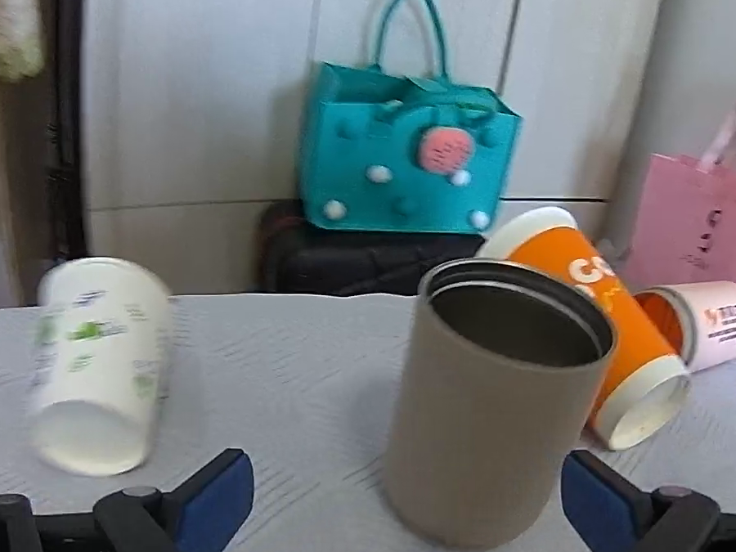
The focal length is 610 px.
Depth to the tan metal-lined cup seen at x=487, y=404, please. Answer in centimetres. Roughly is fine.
around 20 centimetres
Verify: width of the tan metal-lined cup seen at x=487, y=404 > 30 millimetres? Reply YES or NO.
YES
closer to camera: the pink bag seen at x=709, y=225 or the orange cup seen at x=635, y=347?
the orange cup
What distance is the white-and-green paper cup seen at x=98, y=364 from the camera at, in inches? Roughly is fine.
around 9 inches
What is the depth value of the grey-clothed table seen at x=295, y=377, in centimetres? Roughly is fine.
around 33 centimetres
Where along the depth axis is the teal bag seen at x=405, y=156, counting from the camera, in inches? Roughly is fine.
around 32 inches
